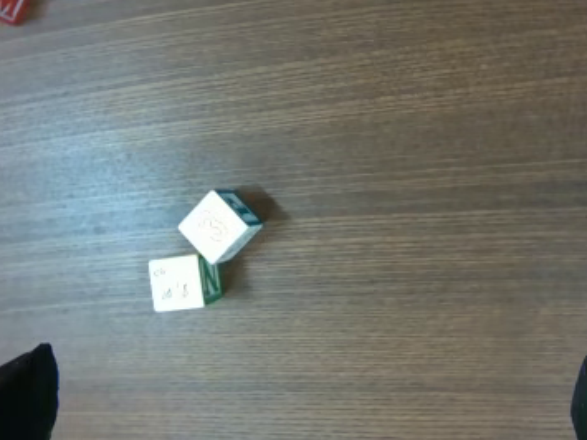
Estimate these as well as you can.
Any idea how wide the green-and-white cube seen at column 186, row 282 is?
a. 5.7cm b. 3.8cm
b
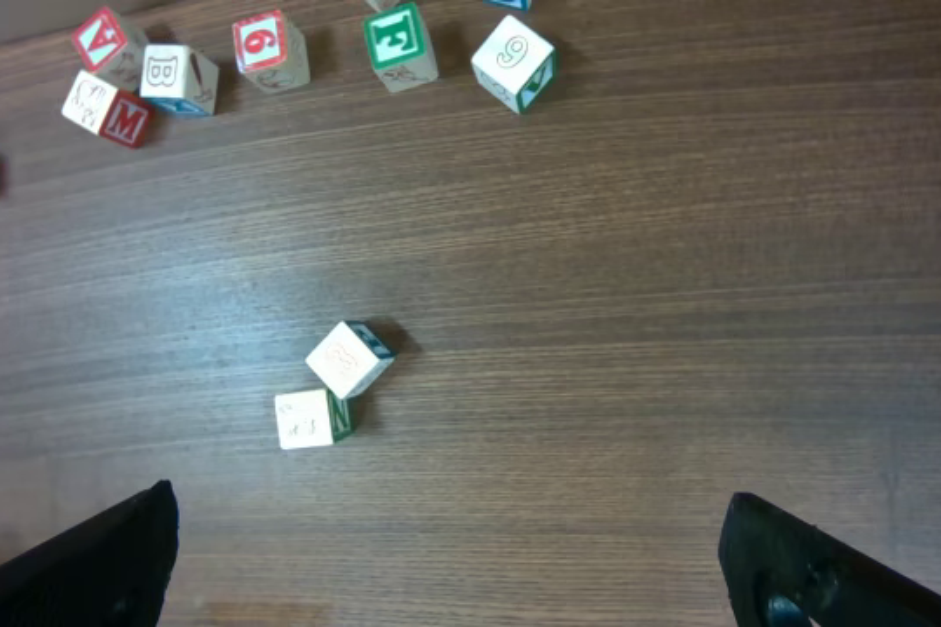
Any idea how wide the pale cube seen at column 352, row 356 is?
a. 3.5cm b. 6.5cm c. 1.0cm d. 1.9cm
a
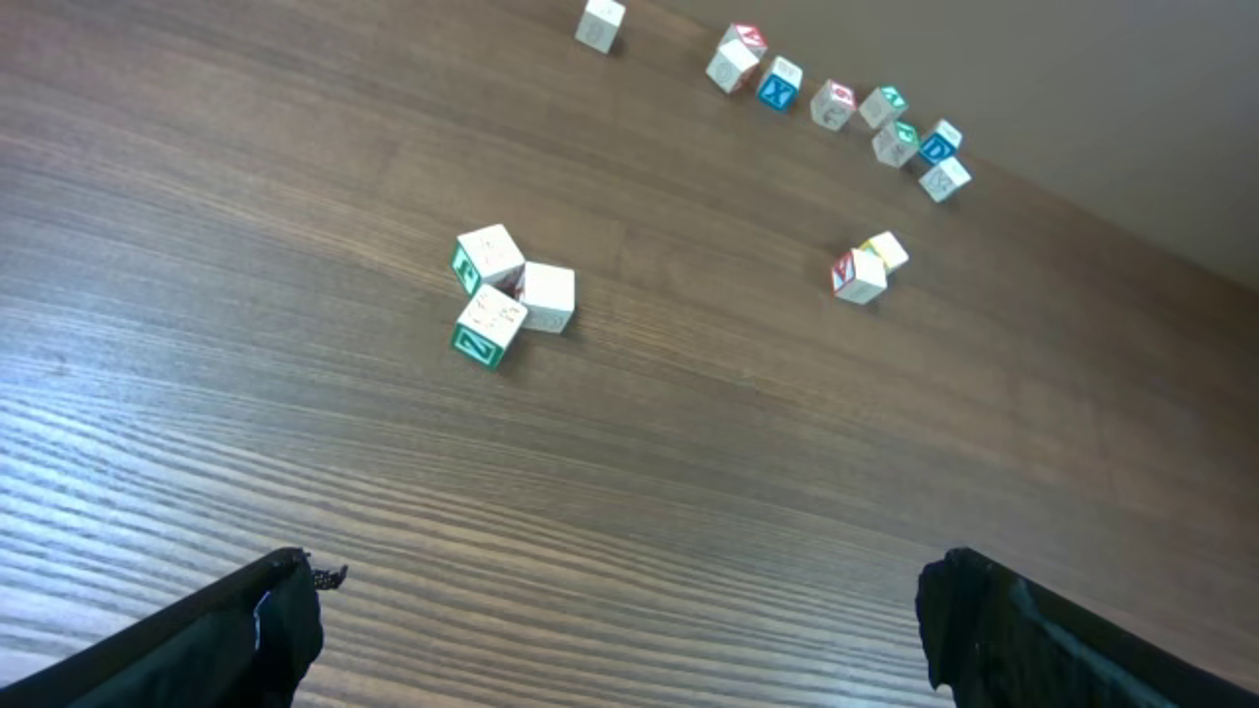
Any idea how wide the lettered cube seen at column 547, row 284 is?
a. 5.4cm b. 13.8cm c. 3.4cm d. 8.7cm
c
